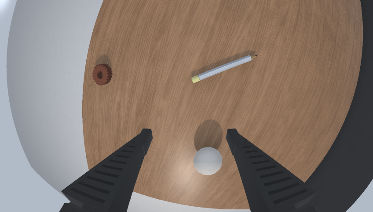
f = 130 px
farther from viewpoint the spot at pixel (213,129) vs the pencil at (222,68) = spot at pixel (213,129)
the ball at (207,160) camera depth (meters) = 0.22
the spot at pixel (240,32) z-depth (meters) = 0.19
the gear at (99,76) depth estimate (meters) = 0.21
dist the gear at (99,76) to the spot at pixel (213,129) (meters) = 0.24
